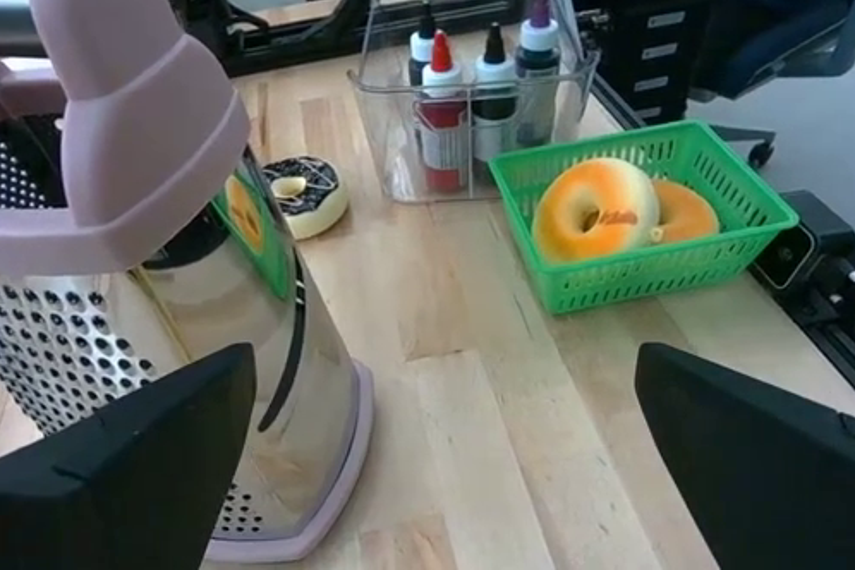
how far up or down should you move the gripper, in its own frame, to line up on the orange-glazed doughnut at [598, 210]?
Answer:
down by 3.0 cm
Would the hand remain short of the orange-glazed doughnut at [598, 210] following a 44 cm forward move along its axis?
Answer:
no
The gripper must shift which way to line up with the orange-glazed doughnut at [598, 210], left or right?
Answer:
right
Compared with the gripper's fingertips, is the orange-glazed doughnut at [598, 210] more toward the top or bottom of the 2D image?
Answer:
top
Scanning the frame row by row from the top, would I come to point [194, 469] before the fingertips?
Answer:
no
